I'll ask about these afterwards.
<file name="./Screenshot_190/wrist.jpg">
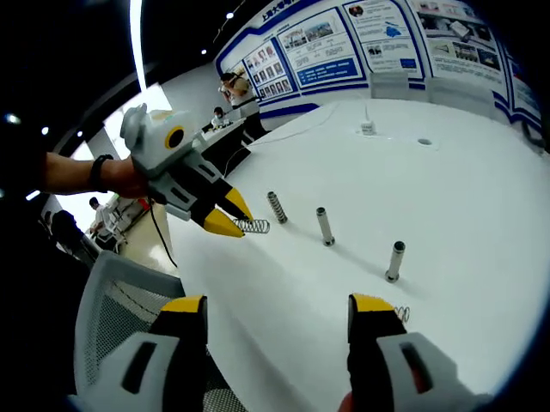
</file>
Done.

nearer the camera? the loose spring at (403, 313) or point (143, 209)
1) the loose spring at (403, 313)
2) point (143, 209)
1)
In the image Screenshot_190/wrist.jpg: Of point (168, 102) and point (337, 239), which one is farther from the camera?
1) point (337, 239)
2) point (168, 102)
2)
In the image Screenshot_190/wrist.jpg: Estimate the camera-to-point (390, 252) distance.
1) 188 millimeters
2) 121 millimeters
1)
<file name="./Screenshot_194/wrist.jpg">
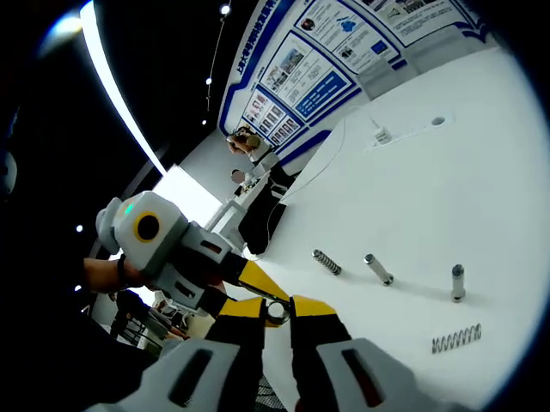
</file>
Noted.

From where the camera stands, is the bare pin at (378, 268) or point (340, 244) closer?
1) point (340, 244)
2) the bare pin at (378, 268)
2)
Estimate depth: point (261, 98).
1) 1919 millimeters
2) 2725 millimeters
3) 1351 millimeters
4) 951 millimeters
2)
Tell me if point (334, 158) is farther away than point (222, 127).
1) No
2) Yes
1)
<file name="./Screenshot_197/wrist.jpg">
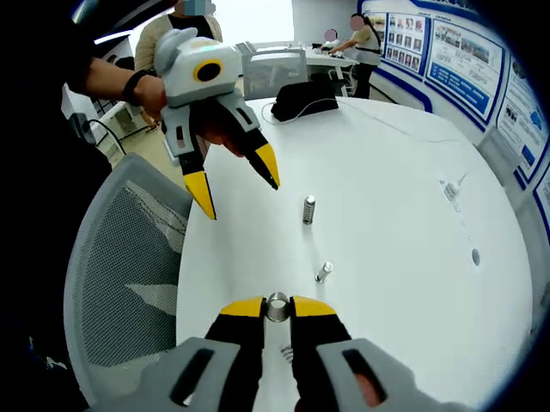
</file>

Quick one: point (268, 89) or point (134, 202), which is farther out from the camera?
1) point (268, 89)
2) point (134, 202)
1)
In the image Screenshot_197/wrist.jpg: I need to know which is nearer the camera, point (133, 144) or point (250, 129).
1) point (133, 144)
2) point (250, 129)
2)
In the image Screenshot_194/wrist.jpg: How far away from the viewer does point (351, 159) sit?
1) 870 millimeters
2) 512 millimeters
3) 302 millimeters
2)
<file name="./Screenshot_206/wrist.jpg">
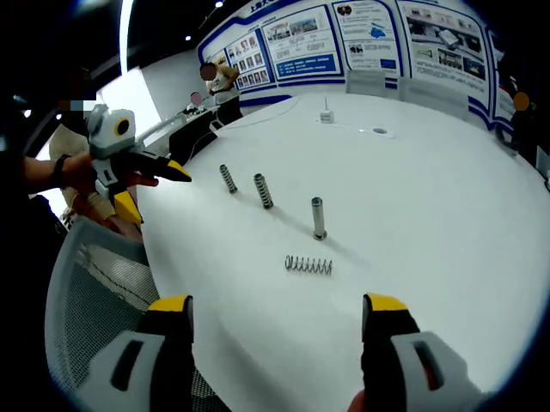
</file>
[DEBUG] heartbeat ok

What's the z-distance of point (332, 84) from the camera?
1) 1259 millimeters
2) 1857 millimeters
2)
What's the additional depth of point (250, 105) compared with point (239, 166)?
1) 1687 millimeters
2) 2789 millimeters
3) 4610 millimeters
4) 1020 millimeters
2)
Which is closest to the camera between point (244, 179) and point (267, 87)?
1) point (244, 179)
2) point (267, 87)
1)
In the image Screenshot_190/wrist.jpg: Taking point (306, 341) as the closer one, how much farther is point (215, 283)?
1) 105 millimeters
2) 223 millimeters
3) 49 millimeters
1)
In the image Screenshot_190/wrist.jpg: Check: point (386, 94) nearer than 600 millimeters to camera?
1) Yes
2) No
2)
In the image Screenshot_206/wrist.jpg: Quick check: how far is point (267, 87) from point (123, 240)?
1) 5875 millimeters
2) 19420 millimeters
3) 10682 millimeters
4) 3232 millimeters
4)
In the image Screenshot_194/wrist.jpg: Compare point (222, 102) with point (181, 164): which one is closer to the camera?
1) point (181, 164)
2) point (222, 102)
2)
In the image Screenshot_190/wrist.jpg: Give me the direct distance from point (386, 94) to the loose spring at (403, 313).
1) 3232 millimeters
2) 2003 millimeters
2)
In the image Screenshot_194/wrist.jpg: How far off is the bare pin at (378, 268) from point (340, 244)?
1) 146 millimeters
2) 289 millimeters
1)
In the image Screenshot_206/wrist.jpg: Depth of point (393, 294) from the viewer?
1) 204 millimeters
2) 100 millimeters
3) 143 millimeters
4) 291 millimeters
3)
